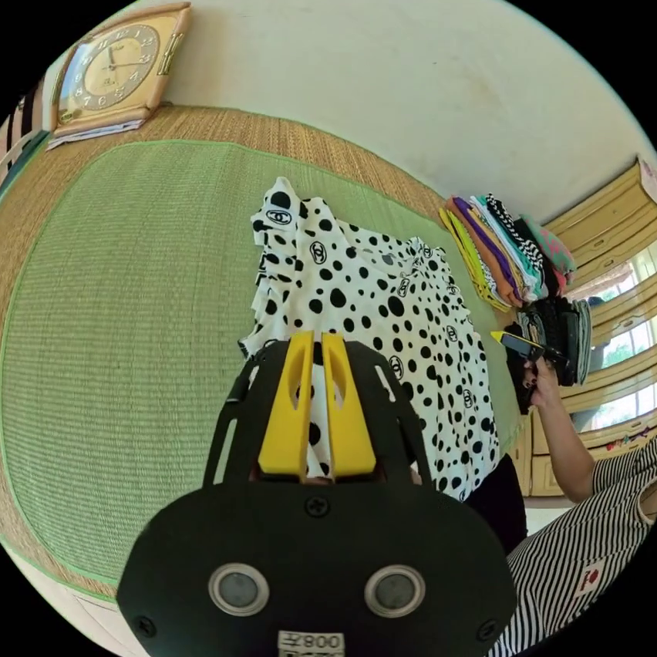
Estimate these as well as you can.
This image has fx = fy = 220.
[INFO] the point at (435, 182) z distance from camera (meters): 0.677
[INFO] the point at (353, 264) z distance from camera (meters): 0.308
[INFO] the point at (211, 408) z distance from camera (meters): 0.178
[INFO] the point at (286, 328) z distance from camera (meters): 0.226
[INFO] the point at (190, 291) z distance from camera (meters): 0.199
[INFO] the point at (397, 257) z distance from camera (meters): 0.386
